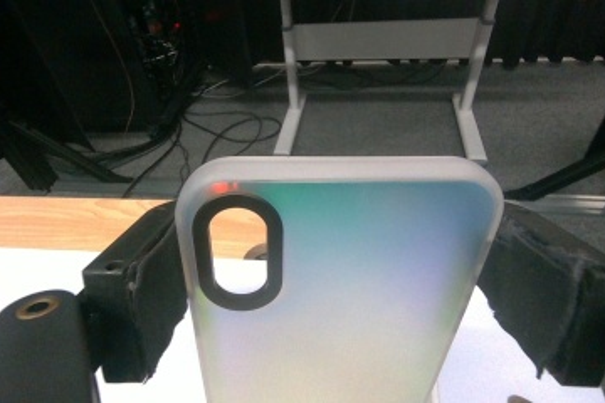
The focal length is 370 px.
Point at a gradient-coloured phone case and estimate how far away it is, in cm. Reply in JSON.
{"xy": [382, 222], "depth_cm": 7.5}
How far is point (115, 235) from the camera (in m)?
0.411
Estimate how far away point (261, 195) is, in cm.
7.0
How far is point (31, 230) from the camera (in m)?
0.422
